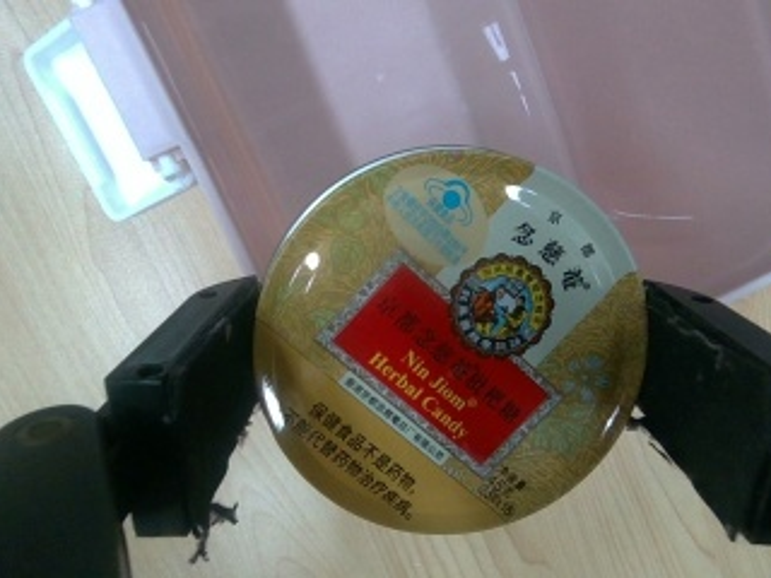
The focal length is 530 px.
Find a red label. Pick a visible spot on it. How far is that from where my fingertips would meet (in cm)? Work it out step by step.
Where the fingertips would meet: at (433, 319), depth ~ 11.2 cm
Red label: at (451, 338), depth ~ 8.4 cm
Forward = object depth - fingertip depth = 8.4 - 11.2 = -2.8 cm
Right of the fingertips ~ 0.1 cm
Down from the fingertips ~ 0.1 cm
Total distance = sqrt(forward**2 + right**2 + down**2) = sqrt((-2.8)**2 + 0.1**2 + 0.1**2) = 2.8 cm
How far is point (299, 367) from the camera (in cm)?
8.5
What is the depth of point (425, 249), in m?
0.08
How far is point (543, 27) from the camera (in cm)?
23.0
